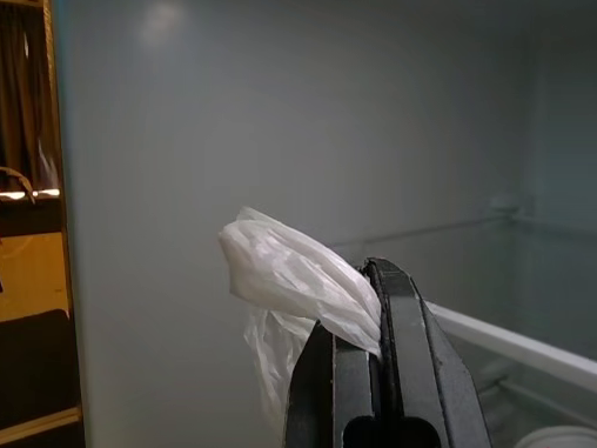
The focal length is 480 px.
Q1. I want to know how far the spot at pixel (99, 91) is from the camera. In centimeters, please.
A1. Around 25.1 cm

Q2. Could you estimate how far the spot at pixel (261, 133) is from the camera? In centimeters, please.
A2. Around 29.6 cm

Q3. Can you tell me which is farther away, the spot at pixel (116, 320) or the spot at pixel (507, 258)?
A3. The spot at pixel (507, 258)

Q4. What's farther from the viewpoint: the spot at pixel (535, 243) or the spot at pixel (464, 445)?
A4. The spot at pixel (535, 243)

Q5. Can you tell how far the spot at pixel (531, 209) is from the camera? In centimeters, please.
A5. Around 42.5 cm

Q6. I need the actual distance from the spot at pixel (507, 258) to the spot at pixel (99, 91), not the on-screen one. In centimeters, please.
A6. Around 35.1 cm

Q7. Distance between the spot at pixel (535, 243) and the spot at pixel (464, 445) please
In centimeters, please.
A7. Around 41.2 cm

